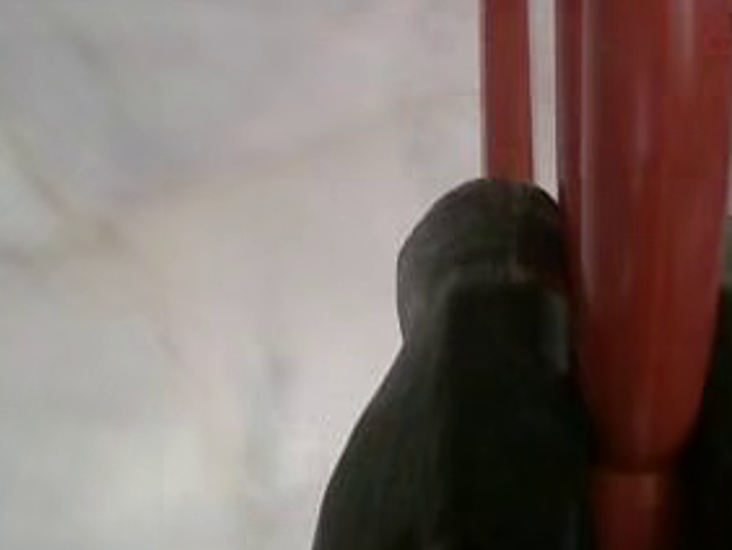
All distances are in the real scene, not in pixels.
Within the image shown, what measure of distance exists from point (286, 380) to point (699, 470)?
2.098 feet

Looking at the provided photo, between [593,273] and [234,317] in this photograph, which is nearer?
[593,273]

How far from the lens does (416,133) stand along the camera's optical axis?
0.636 metres

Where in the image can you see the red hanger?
(655, 9)

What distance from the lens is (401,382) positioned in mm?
70

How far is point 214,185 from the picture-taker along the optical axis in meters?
0.665

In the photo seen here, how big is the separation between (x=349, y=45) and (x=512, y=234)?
0.564m

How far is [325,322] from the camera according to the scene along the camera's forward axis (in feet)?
2.232

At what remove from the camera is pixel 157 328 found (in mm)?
705

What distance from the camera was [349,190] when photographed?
653 mm

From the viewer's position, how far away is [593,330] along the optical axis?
0.211 feet

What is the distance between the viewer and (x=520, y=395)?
0.208 ft

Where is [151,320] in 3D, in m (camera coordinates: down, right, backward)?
(0.027, -0.133, -0.704)

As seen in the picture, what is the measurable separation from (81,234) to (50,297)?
1.96 inches

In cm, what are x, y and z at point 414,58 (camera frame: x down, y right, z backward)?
(-12.8, 2.8, -62.1)

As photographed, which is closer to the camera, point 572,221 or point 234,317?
point 572,221

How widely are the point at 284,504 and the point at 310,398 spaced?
7.7 centimetres
